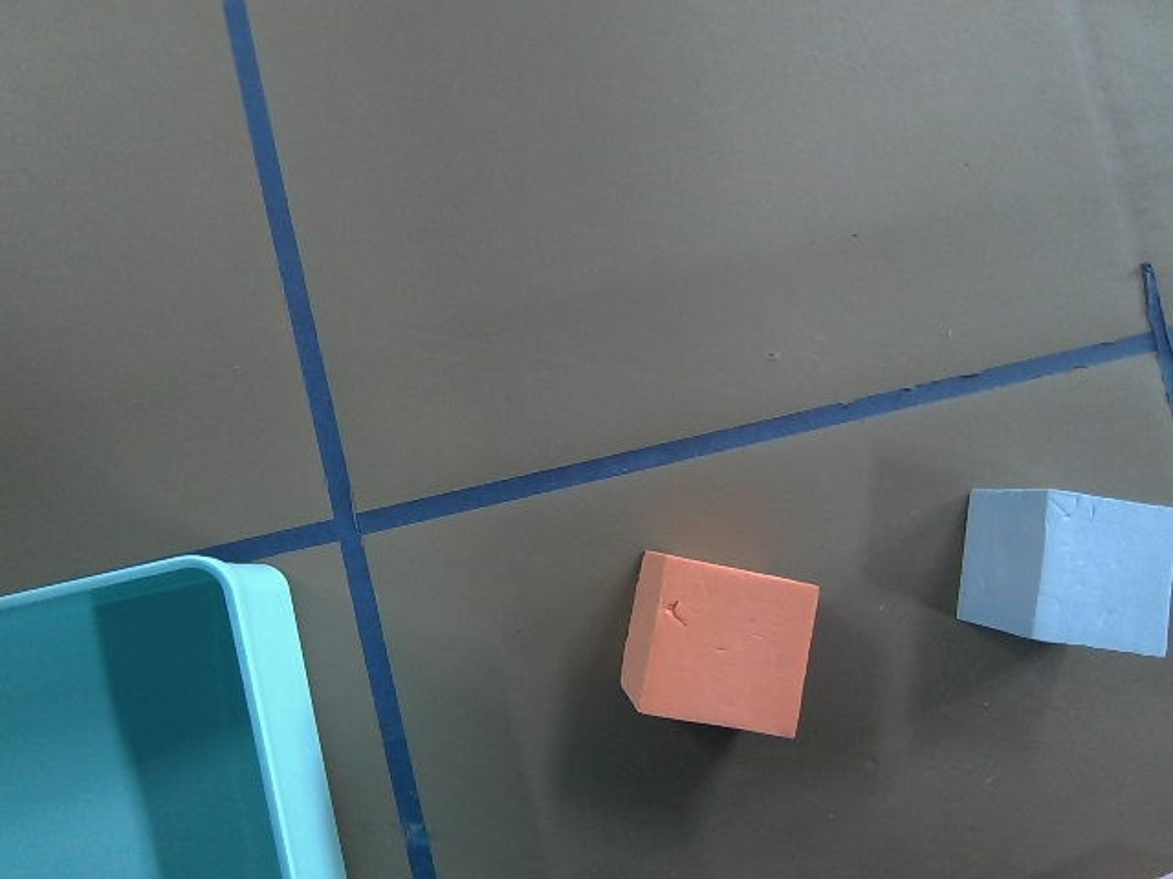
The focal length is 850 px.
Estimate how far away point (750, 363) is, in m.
0.397
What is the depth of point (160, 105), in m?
0.377
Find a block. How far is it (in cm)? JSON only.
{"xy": [719, 636], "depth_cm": 32.7}
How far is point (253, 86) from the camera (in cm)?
38.2
